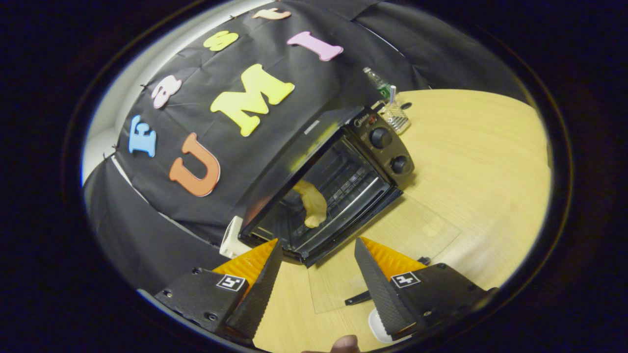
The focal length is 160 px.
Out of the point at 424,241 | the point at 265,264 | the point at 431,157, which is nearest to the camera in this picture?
the point at 265,264

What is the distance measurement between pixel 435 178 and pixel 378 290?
0.30 meters

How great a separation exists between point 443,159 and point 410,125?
21.2 centimetres

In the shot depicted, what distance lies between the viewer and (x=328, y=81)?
1.979ft

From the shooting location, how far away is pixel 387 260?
0.299 feet

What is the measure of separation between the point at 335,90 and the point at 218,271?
31.42 inches

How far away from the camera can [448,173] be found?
0.24m

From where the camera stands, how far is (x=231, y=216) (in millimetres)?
739

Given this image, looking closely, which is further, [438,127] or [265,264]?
[438,127]

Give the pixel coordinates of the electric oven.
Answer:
(338, 166)

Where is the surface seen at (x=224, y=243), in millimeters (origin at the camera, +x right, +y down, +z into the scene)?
(-344, 270, 476)

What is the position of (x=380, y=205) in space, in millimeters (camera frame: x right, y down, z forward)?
(126, 55, 281)

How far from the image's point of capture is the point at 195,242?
60.1 cm

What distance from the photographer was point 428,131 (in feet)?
1.11

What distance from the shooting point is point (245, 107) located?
603mm

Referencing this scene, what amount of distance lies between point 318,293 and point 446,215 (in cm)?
32.4

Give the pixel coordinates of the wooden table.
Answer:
[485, 162]

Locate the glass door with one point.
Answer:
[392,245]

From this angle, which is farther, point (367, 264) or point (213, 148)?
point (213, 148)

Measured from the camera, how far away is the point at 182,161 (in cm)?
59.9
